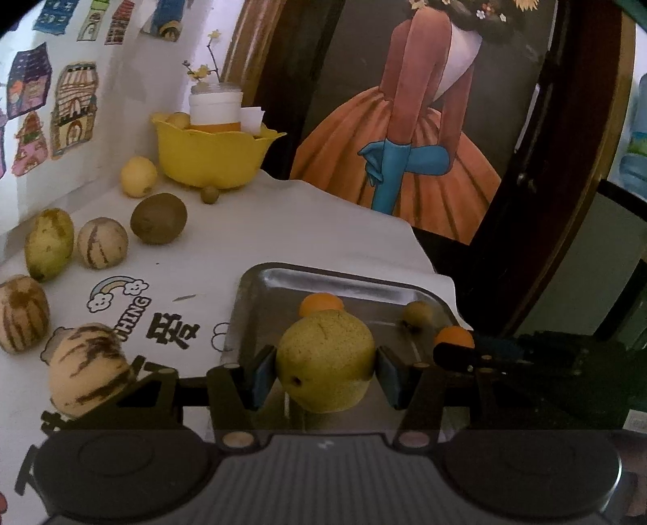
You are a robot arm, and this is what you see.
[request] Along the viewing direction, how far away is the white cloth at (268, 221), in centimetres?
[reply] About 38.4 centimetres.
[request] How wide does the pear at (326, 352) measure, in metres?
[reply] I'd put it at 0.046 metres.
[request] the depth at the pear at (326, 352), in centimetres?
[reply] Maybe 13.1 centimetres.
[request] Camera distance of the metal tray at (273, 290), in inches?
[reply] I'd estimate 10.4 inches.
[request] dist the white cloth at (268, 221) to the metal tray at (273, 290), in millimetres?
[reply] ~150 millimetres
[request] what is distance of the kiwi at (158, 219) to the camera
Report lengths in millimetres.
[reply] Somewhere near 249 millimetres.
